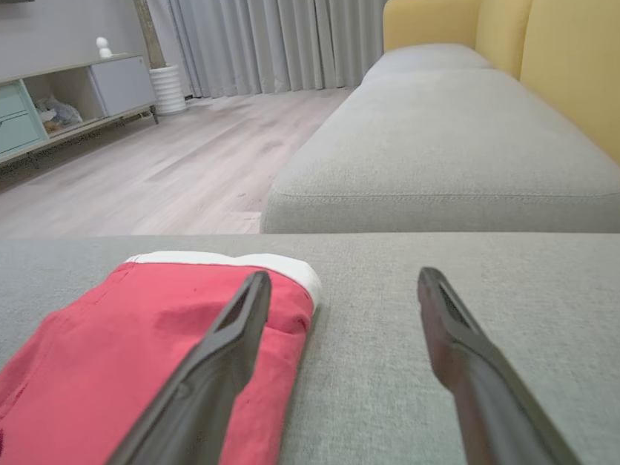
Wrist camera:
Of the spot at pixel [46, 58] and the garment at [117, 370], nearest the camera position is the garment at [117, 370].
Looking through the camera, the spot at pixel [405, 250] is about 31.6 cm away.
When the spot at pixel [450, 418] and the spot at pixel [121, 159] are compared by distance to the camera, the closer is the spot at pixel [450, 418].
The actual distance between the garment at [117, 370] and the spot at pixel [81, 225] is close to 143.3 cm.
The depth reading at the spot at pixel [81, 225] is 140.1 cm.
